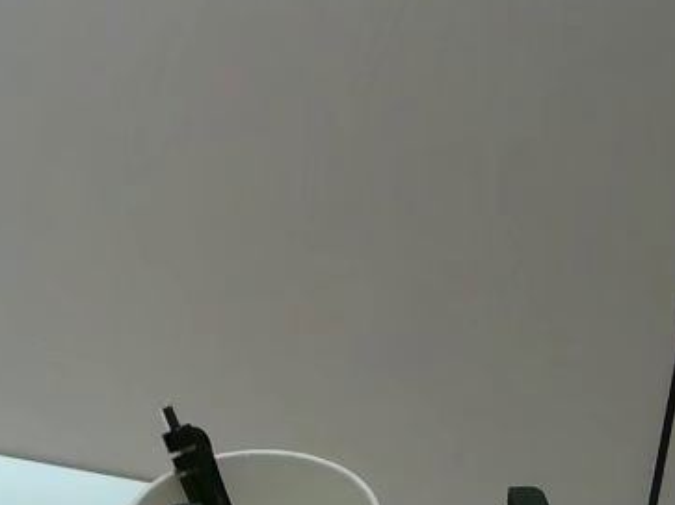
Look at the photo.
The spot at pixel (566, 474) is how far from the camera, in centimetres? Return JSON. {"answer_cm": 37.1}
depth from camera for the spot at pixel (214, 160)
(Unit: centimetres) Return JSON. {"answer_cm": 37.7}
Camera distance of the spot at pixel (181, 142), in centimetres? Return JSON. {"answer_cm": 38.0}
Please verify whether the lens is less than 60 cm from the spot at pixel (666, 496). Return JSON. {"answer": true}
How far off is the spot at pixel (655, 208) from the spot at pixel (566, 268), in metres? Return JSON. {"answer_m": 0.046}
